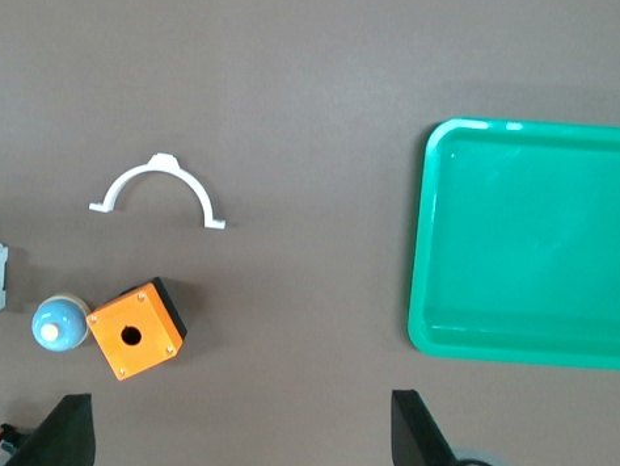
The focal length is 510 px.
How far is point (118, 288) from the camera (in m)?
0.590
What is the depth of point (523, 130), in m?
0.528
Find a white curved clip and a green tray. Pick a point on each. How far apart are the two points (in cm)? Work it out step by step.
White curved clip: at (163, 162), depth ~ 55.6 cm
Green tray: at (553, 256), depth ~ 56.8 cm
Gap in the image plane ~ 44.9 cm
Depth gap = 56.8 - 55.6 = 1.2 cm
Straight-line distance = sqrt(gap in the image plane**2 + depth gap**2) = sqrt(44.9**2 + 1.2**2) = 44.9 cm
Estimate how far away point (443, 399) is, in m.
0.595
